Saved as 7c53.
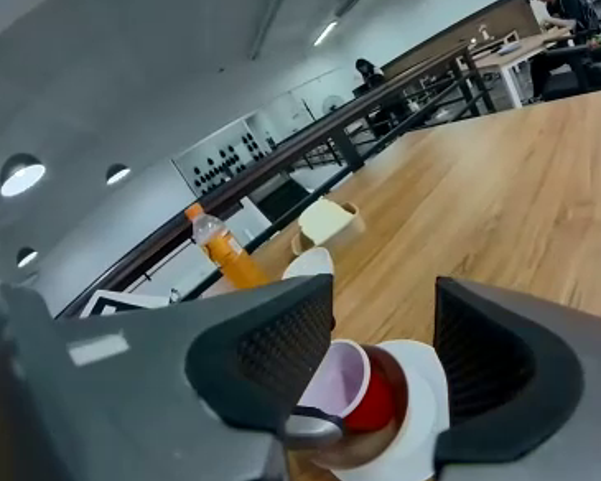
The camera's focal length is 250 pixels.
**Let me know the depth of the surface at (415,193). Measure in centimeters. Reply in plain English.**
The depth is 51.8 cm.

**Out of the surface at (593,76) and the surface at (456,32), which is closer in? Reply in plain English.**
It's the surface at (593,76).

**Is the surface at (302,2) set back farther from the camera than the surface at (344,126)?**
yes

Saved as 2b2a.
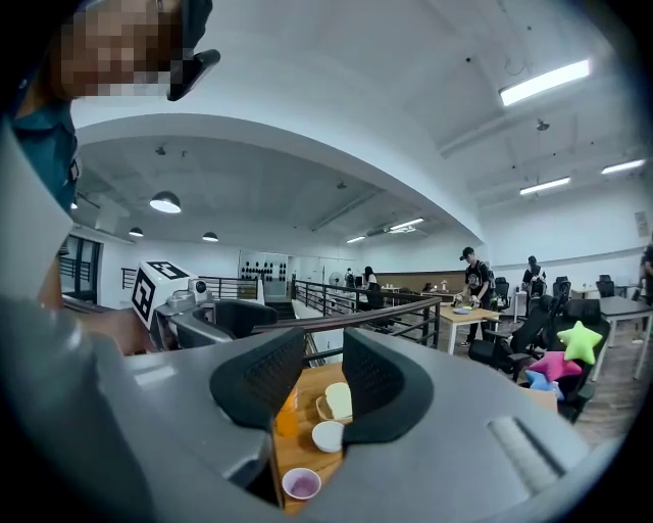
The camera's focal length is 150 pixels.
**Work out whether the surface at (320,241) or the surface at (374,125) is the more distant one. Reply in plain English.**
The surface at (320,241), I'd say.

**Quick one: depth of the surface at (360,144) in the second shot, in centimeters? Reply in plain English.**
113.0 cm, roughly.

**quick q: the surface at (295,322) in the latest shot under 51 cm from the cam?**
no

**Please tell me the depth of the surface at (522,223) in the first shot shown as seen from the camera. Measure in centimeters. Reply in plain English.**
25.7 cm.

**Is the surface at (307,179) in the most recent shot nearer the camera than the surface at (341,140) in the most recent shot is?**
no

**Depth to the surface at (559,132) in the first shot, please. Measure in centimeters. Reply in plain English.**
I'd estimate 28.8 cm.

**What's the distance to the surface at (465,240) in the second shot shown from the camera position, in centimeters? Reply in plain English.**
Roughly 396.3 cm from the viewpoint.

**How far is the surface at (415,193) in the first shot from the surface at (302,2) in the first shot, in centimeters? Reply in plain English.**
Close to 553.2 cm.

